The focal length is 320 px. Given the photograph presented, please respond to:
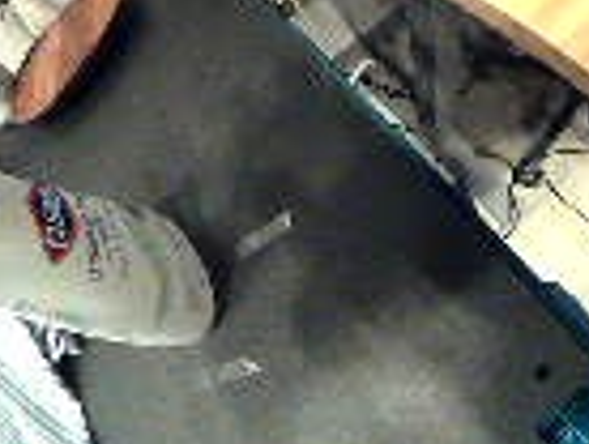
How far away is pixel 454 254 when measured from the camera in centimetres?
16.7

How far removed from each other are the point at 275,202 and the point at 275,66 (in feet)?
0.38

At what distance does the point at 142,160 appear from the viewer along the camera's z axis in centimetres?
27.7

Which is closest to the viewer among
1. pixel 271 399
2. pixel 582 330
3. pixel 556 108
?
pixel 582 330

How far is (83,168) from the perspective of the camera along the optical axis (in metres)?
0.32

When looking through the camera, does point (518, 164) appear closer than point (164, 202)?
No

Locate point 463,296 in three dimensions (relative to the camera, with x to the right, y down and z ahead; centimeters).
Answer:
(8.7, 4.5, 16.2)

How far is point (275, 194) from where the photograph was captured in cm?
21.8

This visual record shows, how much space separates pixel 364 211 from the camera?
0.629 feet

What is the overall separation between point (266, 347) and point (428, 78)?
583mm

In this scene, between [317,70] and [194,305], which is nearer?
[194,305]

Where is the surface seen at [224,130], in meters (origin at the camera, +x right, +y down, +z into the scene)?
(-0.057, -0.070, 0.247)

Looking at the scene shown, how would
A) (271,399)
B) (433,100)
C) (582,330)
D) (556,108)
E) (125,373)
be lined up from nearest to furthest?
(582,330), (271,399), (125,373), (433,100), (556,108)

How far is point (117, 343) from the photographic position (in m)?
0.25

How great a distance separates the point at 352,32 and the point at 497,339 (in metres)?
1.03

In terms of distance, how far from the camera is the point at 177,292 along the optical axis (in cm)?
18.8

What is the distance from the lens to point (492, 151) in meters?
0.85

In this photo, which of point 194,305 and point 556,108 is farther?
point 556,108

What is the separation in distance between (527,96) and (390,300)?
1044 mm

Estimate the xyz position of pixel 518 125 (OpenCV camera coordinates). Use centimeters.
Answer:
(70.4, -26.1, 82.6)

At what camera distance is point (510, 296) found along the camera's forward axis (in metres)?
0.15

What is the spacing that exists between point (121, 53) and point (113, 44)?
42 millimetres

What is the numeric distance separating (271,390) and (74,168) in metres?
0.30
